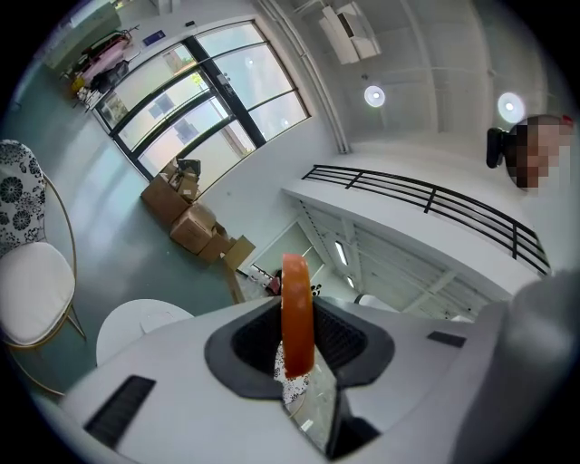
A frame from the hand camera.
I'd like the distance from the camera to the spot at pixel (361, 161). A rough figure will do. Roughly 3.2 m
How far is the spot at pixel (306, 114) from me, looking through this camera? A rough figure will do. Roughly 3.4 m
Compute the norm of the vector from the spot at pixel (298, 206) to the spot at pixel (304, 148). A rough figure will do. Roughly 1.7 m
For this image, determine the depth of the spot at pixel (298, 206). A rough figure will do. Roughly 4.3 m
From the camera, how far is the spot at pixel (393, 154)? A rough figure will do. Roughly 2.8 m
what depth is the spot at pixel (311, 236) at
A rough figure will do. Roughly 5.2 m
